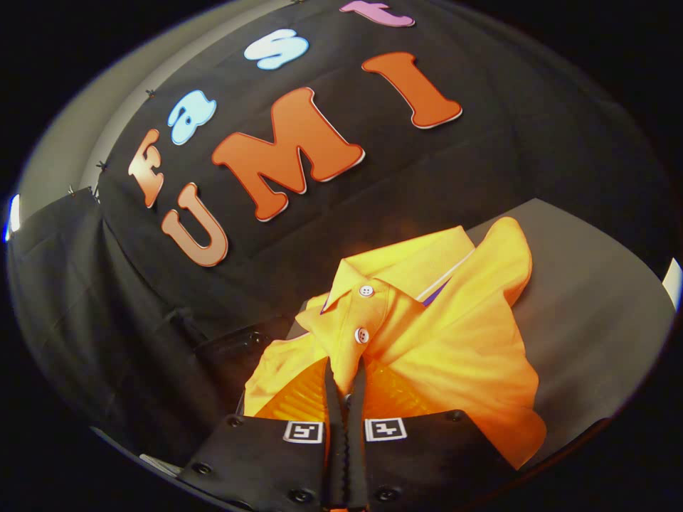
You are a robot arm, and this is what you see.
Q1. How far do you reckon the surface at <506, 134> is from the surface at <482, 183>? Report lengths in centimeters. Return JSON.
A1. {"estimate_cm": 20.9}

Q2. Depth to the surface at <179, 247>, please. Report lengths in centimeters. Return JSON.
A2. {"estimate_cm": 79.2}

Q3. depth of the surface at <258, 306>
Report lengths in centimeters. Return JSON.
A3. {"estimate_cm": 86.8}

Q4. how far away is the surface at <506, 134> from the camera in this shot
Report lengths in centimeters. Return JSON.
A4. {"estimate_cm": 44.7}

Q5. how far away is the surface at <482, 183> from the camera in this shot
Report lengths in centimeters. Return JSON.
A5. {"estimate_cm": 53.5}

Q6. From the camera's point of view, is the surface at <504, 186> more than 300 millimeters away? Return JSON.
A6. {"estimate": true}

